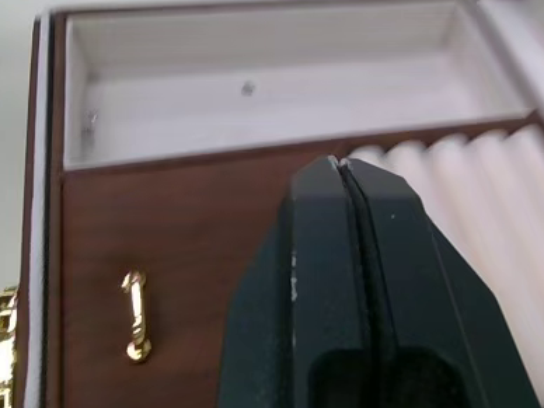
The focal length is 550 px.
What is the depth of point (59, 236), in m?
0.133
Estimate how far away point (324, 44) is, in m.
0.217
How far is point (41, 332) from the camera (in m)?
0.120
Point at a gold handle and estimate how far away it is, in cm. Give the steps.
Position in the image: (133, 283)
Edge pixels: (133, 271), (139, 362)
Span in pixels = √((139 - 133)² + (362 - 271)²) = 91 px
True span ≈ 2.0 cm
Depth = focal length · true span / span in pixels = 550 · 2.0 / 91 = 12.1 cm
